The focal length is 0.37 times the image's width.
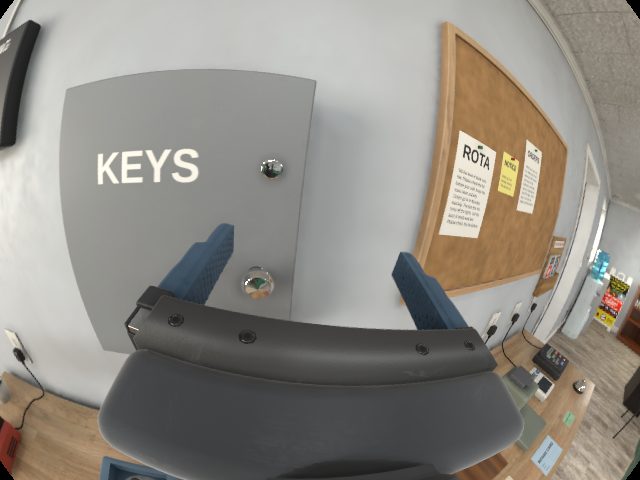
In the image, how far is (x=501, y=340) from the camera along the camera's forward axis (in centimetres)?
86.2

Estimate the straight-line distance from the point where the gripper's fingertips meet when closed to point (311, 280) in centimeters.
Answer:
23.9

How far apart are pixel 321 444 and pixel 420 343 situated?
0.043 metres

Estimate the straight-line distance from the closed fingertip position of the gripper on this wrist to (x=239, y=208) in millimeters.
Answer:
114

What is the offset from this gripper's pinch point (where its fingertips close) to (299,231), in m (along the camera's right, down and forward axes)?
(-0.029, -0.020, 0.196)

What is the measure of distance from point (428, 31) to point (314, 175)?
37.2cm

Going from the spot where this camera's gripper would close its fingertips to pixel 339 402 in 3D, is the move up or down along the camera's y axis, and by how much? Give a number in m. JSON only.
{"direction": "down", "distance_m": 0.028}

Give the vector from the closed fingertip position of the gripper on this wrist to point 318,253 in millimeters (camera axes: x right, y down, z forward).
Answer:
(-1, 14, 218)

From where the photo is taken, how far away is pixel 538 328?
177.7 cm

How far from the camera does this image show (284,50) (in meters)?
0.248

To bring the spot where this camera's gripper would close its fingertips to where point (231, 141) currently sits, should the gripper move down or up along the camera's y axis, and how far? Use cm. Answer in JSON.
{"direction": "up", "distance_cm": 10.2}

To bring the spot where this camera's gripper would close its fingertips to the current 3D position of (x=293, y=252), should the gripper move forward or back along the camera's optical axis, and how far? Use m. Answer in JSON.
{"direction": "forward", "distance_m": 0.106}

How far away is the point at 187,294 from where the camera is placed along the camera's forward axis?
0.264 ft

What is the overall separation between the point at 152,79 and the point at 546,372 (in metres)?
1.500

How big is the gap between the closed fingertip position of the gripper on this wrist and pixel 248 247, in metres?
0.115

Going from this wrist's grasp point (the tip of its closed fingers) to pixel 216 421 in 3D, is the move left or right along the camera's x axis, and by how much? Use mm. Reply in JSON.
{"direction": "left", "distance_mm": 18}

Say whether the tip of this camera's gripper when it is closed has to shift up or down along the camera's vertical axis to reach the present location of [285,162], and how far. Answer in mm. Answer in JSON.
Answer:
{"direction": "up", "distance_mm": 85}

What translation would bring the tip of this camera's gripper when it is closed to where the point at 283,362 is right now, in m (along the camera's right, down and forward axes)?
(-0.007, 0.022, -0.102)

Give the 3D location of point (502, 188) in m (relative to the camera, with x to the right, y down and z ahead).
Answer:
(0.453, -0.128, 0.449)

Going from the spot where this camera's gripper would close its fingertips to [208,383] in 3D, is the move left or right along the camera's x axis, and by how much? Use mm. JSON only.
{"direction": "left", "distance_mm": 22}
